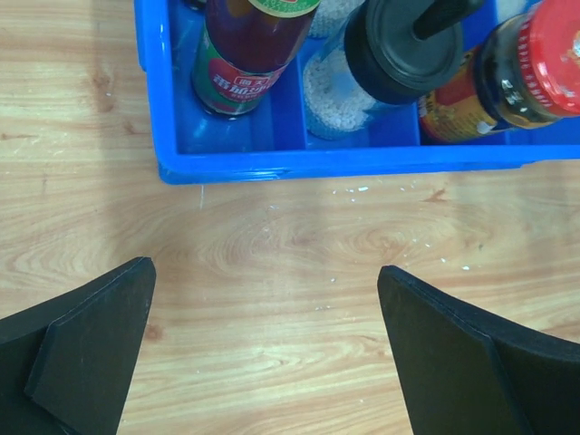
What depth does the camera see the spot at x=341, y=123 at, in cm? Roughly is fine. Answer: 27
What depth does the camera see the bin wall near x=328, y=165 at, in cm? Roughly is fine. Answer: 22
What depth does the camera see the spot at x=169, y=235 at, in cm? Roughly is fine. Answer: 27
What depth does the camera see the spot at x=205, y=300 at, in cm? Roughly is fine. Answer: 28
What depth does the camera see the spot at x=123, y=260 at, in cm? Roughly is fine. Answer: 26
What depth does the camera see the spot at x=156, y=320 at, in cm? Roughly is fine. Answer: 27
